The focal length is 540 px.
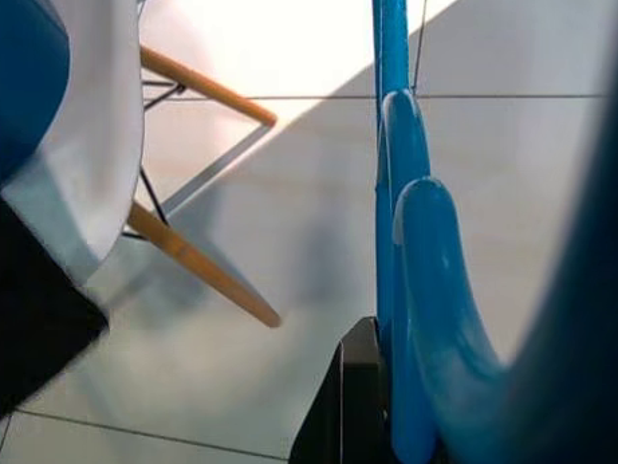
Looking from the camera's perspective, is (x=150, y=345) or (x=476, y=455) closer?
(x=476, y=455)

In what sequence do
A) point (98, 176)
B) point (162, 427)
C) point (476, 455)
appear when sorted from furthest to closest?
point (162, 427)
point (98, 176)
point (476, 455)

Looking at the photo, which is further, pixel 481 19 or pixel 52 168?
pixel 481 19

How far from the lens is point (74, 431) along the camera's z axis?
81.8cm

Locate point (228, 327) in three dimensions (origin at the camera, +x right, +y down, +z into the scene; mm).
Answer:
(-116, 140, 789)

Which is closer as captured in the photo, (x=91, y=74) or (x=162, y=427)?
(x=91, y=74)

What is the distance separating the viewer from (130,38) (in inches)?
18.08

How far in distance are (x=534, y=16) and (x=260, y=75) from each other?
44.9cm

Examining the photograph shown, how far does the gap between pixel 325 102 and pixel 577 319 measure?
84.3 cm

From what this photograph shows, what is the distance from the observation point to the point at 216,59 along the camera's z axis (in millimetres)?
961

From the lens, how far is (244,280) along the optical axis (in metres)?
0.805

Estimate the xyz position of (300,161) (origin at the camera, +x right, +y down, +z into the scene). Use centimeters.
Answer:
(-1.1, -10.9, 85.0)

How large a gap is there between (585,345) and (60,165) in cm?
47.0

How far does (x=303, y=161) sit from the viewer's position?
0.849 meters

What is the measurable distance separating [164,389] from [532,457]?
2.610ft

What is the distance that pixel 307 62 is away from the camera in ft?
2.991

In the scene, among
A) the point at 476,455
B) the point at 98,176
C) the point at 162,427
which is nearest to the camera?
the point at 476,455

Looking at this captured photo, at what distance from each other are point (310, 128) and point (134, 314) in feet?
1.310

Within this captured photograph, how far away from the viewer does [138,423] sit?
0.787 metres

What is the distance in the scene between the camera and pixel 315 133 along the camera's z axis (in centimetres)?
86.1

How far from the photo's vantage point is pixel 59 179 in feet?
1.495

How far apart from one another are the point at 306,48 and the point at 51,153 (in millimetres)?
552

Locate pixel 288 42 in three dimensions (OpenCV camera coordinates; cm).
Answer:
(-3.2, -32.1, 93.5)
